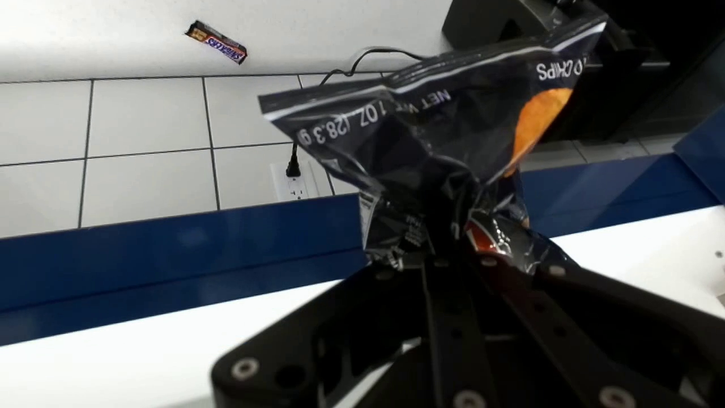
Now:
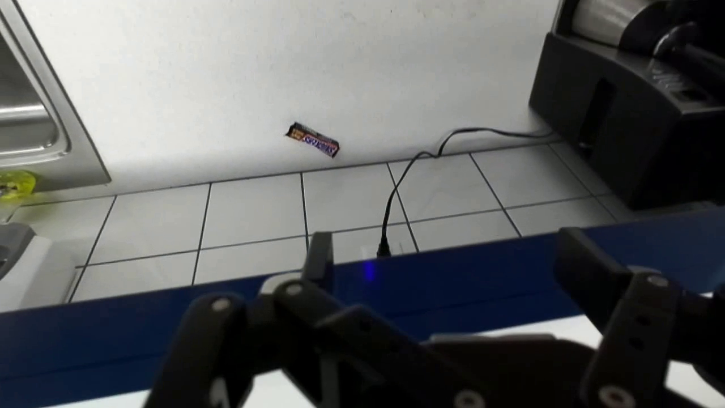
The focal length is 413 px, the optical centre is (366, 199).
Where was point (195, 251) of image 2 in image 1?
[81, 160]
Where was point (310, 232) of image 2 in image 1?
[216, 145]
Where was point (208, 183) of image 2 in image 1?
[89, 80]
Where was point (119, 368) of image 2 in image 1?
[39, 313]
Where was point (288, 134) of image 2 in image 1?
[187, 33]
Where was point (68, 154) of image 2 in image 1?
out of view
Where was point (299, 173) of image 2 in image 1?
[200, 78]
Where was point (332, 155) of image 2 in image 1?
[238, 62]
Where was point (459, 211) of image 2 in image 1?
hidden
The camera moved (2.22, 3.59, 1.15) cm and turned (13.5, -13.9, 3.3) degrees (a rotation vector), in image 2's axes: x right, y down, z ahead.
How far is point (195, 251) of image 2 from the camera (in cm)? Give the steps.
Same point in image 1: (81, 160)
Lens distortion: small
With the camera's turn undone = (81, 160) rotated by (-13.5, 13.9, -3.3) degrees = (209, 269)
Disparity in y = 269 − 251 = 18 px
Pixels from centre = 269 − 199 = 70 px
Depth = (focal length × move down − pixels from centre × move ahead) ÷ disparity = (413 × 3.59 − 70 × 1.15) ÷ 18 = (1482.67 − 80.5) ÷ 18 = 1402.17 ÷ 18 = 77.9 cm
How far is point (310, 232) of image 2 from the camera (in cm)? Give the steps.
Same point in image 1: (216, 145)
Lens distortion: small
With the camera's turn undone = (216, 145) rotated by (-13.5, 13.9, -3.3) degrees = (323, 249)
Disparity in y = 249 − 232 = 17 px
Pixels from centre = 249 − 199 = 50 px
Depth = (focal length × move down − pixels from centre × move ahead) ÷ disparity = (413 × 3.59 − 50 × 1.15) ÷ 17 = (1482.67 − 57.5) ÷ 17 = 1425.17 ÷ 17 = 83.8 cm
